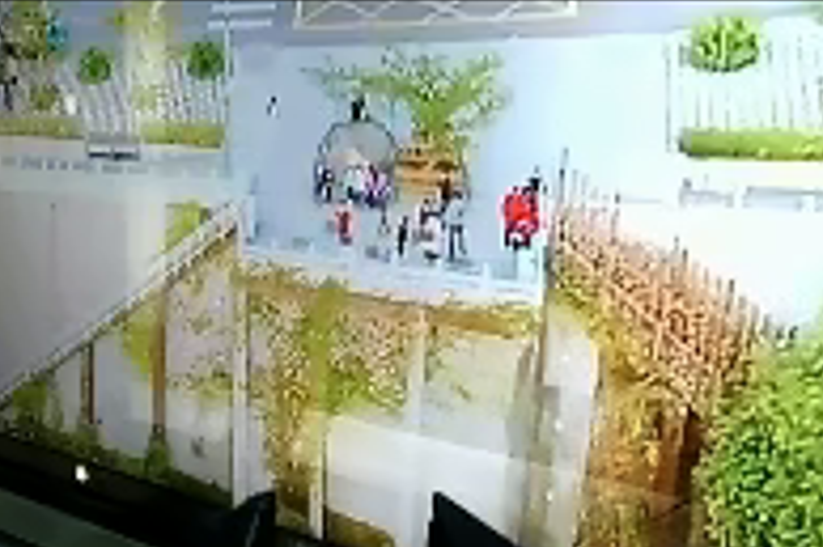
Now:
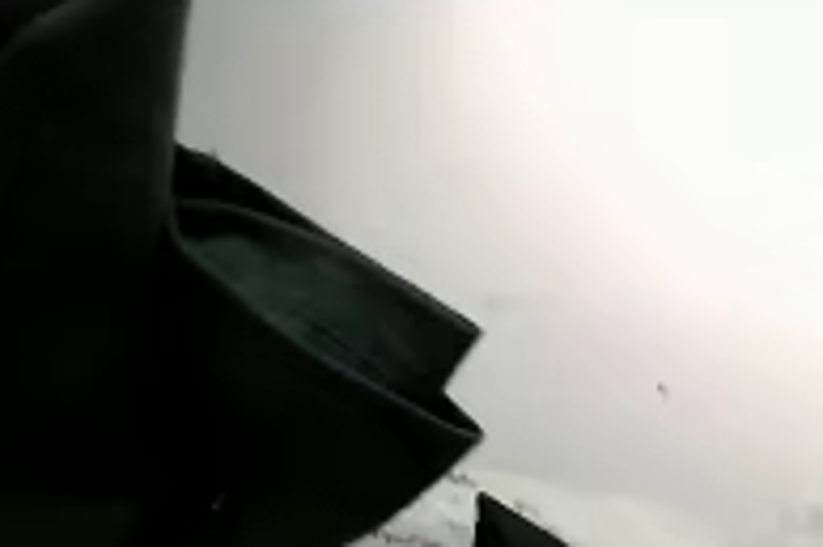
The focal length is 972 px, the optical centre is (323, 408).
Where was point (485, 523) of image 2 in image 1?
on the gripper
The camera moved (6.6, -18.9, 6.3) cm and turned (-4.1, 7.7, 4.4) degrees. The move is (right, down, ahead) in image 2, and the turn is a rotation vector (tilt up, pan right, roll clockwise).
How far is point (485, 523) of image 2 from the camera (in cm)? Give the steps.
Same point in image 1: it moves with the camera, so can't triangulate
Estimated depth: about 15.2 cm
